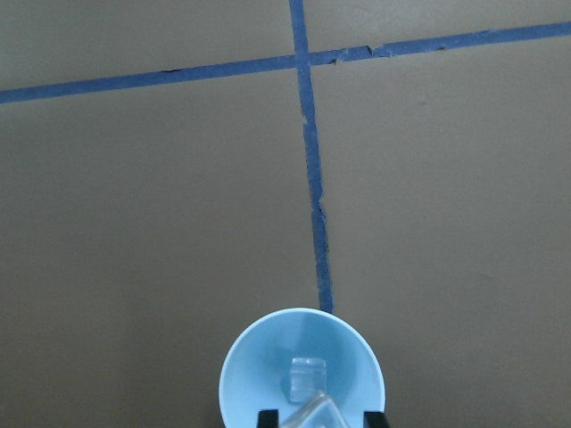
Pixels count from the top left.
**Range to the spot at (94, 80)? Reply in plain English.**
The spot at (94, 80) appears at a camera distance of 30.4 cm.

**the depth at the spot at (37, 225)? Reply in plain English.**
The estimated depth of the spot at (37, 225) from the camera is 29.6 cm.

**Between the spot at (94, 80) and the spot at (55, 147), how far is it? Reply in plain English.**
Going straight from the spot at (55, 147) to the spot at (94, 80) covers 5.7 cm.

